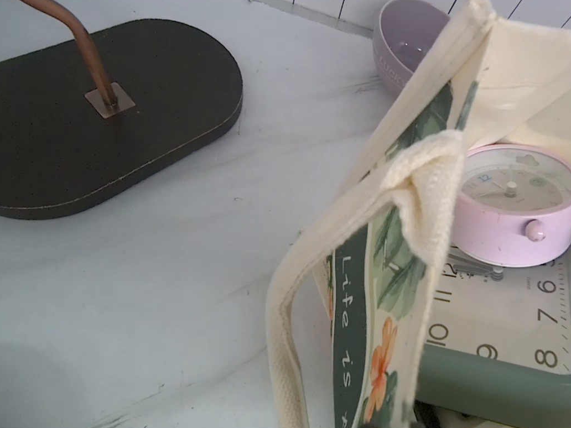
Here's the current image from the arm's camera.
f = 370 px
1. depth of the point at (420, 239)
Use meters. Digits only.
0.078
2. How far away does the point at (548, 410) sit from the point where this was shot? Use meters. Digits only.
0.146
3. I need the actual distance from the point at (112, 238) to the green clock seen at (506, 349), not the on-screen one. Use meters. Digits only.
0.283
